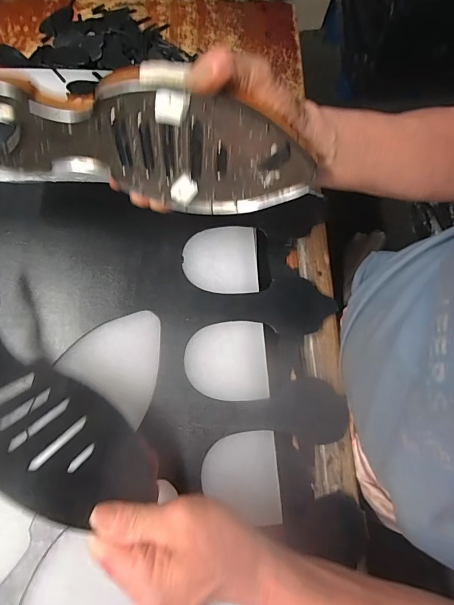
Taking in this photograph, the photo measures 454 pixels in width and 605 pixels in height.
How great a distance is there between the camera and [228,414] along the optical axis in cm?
36.7

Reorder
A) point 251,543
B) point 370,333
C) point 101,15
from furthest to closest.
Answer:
point 101,15, point 370,333, point 251,543

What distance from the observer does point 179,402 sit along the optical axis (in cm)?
36.0

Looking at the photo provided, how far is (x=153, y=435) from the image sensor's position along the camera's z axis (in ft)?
1.14

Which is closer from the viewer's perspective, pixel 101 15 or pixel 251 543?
pixel 251 543

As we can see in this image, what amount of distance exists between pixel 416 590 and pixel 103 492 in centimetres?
24.7

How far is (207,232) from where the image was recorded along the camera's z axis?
40.8 cm

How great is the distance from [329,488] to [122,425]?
212mm

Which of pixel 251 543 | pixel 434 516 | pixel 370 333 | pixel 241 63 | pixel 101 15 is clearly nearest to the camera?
pixel 241 63

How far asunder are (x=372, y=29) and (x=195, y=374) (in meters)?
1.36

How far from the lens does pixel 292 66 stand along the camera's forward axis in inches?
20.61

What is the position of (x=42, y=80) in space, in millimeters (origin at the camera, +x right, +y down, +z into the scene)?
(-242, -290, 437)

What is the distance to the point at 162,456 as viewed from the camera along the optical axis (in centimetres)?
34.7

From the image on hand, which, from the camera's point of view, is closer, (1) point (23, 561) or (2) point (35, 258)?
(1) point (23, 561)

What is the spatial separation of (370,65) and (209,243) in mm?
1285

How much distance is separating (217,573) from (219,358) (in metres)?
0.17

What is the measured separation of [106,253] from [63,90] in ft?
0.79

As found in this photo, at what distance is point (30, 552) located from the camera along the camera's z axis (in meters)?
0.32

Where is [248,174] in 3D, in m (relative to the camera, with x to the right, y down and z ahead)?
(0.014, -0.101, 0.286)

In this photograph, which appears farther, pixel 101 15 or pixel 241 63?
pixel 101 15

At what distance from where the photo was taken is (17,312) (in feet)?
1.17

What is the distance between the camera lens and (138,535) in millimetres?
257

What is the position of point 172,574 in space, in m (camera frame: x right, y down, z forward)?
(-0.037, 0.168, 0.244)
